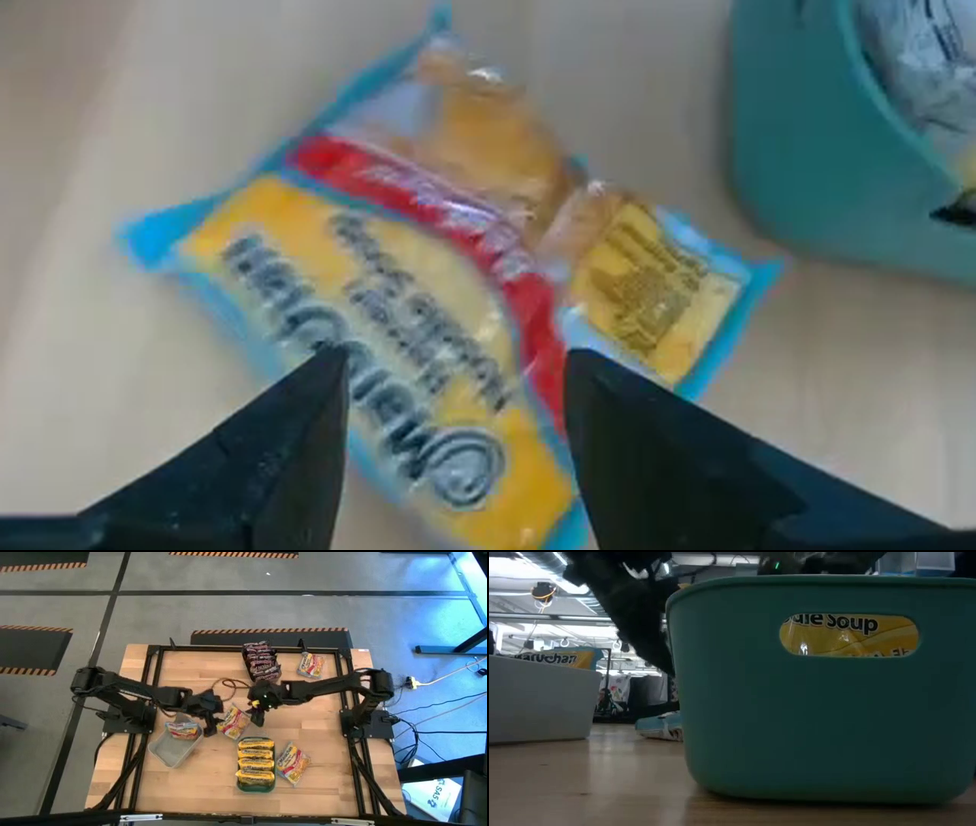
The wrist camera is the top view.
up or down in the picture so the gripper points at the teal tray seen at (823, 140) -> Up.
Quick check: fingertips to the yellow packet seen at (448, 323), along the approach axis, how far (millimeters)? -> Roughly 72 mm.
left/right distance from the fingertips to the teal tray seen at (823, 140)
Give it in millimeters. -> Right 103 mm.
